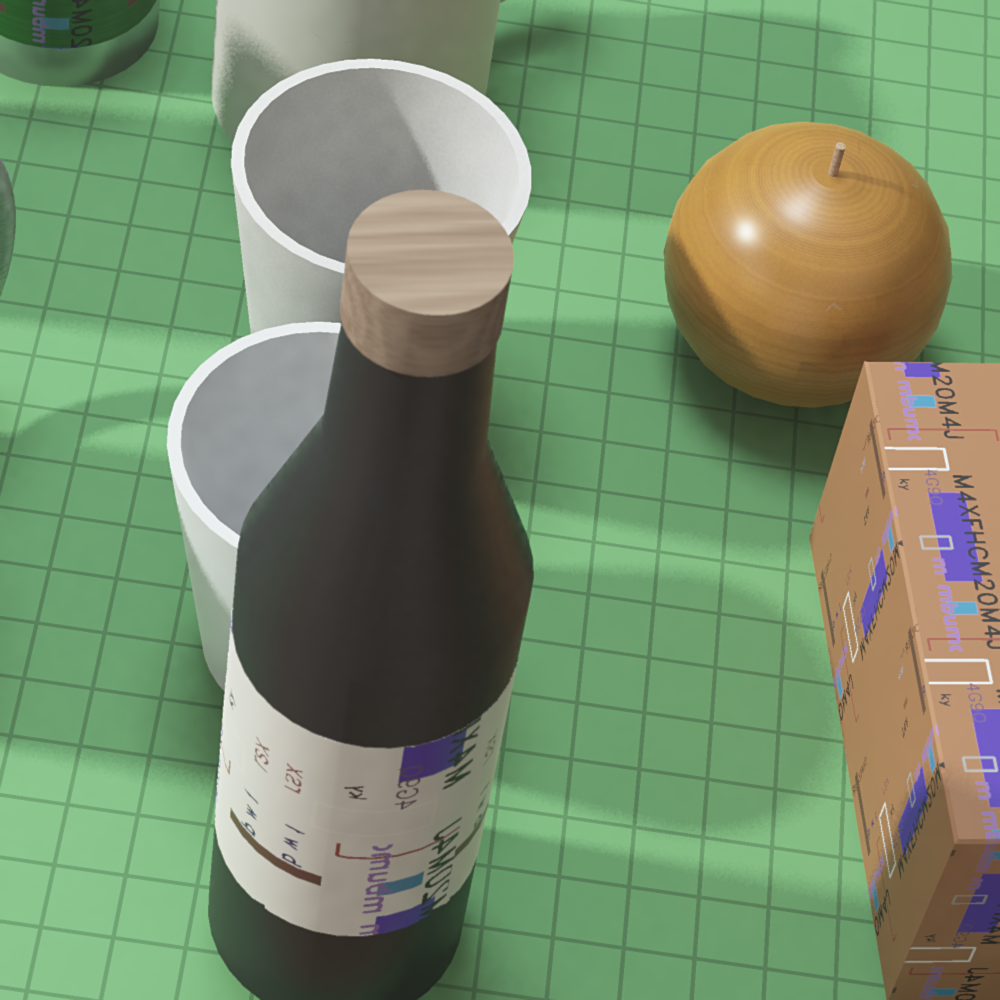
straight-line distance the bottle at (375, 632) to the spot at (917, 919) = 0.175m.
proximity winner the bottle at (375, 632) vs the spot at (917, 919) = The bottle at (375, 632).
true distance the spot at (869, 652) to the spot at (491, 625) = 0.169m.
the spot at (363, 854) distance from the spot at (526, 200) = 0.184m.
